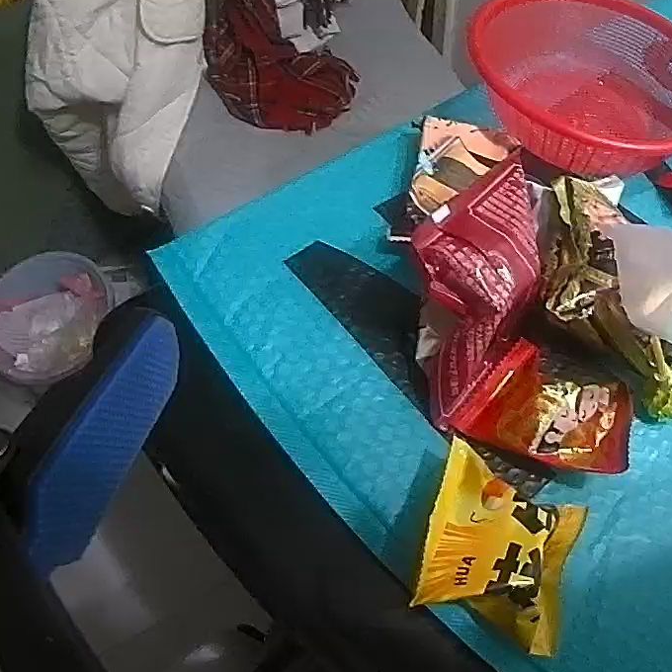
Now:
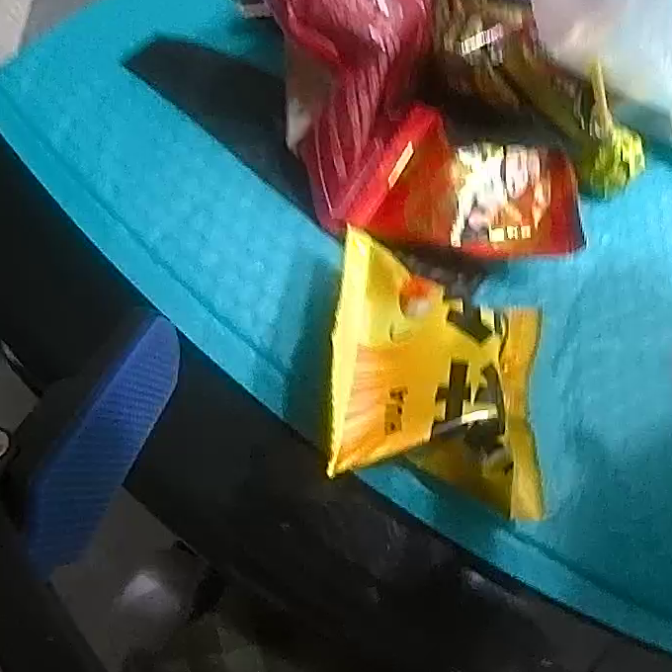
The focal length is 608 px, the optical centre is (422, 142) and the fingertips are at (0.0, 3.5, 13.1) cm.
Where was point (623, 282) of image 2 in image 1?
[659, 490]
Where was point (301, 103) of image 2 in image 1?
[431, 330]
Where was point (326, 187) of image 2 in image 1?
[442, 398]
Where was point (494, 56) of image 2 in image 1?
[585, 311]
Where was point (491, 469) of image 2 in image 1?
[523, 618]
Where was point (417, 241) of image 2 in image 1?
[503, 448]
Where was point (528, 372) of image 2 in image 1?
[567, 553]
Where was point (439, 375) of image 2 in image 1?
[499, 551]
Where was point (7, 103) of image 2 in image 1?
[184, 277]
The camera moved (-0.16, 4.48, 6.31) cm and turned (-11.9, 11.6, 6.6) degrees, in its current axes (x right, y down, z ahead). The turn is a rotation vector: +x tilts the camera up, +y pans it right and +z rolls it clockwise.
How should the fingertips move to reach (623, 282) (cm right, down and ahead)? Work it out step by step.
In image 1: (659, 490)
Lens distortion: too large to triangulate
Depth by eye ≈ 20.9 cm
Right of the camera ≈ 7.3 cm
Down from the camera ≈ 5.1 cm
Offset = (right, down, depth) - fingertips = (7.3, 5.1, 20.9) - (0.0, 3.5, 13.1) = (7.3, 1.6, 7.8) cm
Would the fingertips close on that exact spot? no
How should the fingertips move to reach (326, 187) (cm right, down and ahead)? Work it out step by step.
In image 1: (442, 398)
Lens distortion: too large to triangulate
Depth by eye ≈ 20.2 cm
Right of the camera = (x - centre x) · depth / focal length = (326 - 422) · 20.2 / 608 = -3.2 cm
Down from the camera = (y - centre y) · depth / focal length = (187 - 142) · 20.2 / 608 = 1.5 cm
Offset = (right, down, depth) - fingertips = (-3.2, 1.5, 20.2) - (0.0, 3.5, 13.1) = (-3.2, -2.0, 7.1) cm
Would the fingertips close on that exact spot? no
